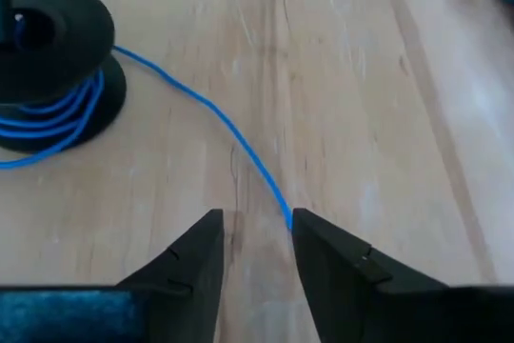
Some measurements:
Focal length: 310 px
The gripper's remaining advance to be level with the round black disc seen at (110, 101) is 0.049 m.
The approach depth from the fingertips to the black disc spool is about 0.007 m.
In the plane perpendicular to the gripper's axis, the tool must move to align with the round black disc seen at (110, 101) by 0.064 m left and 0.036 m up.
